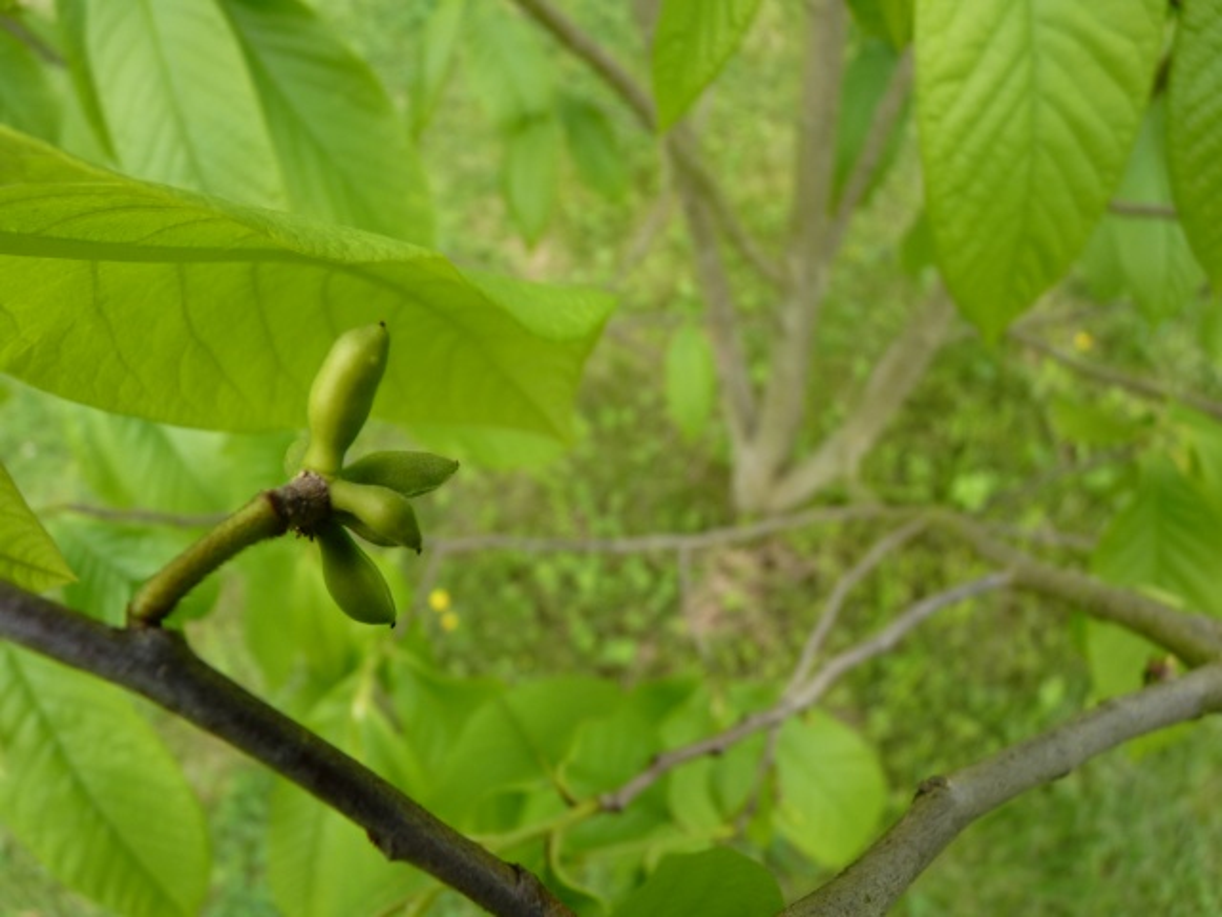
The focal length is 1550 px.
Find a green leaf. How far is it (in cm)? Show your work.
Position in the image: (1144, 239)
Edge pixels: (1146, 316), (1156, 102)
Span in pixels = √((1156 − 1146)² + (316 − 102)²) = 214 px
Real span ≈ 10.1 cm
Depth = focal length × real span / span in pixels = 1550 × 10.1 / 214 = 73.2 cm
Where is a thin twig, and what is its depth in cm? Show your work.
Position in the image: (667, 539)
Edge pixels: (438, 551), (915, 512)
Span in pixels = √((915 − 438)² + (551 − 512)²) = 479 px
Real span ≈ 27.6 cm
Depth = focal length × real span / span in pixels = 1550 × 27.6 / 479 = 89.3 cm
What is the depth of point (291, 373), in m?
0.44
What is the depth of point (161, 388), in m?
0.43
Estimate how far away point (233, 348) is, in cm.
43.5
